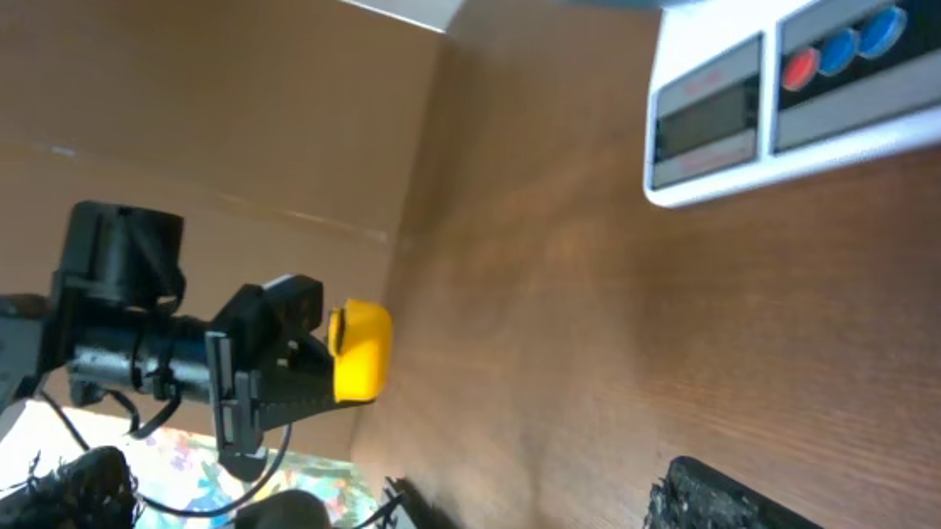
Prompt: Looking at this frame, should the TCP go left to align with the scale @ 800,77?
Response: no

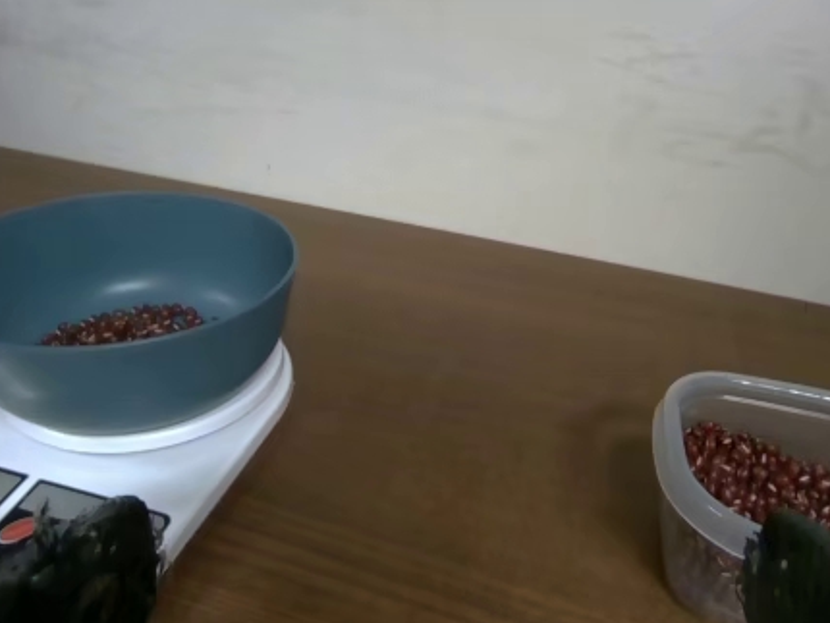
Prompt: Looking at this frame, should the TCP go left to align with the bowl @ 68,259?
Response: yes

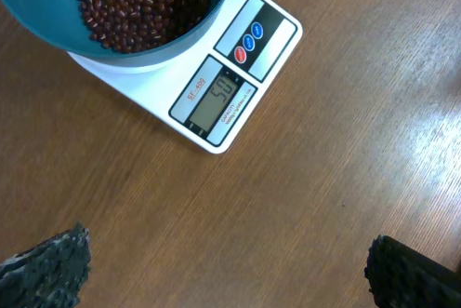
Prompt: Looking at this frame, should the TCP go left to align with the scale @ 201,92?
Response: yes

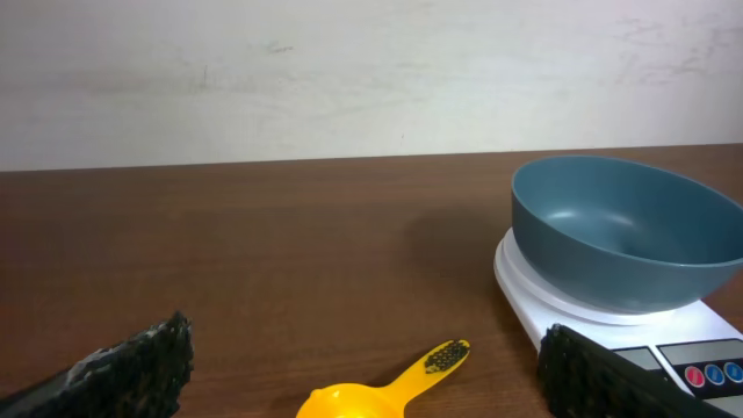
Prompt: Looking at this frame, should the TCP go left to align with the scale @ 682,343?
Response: no

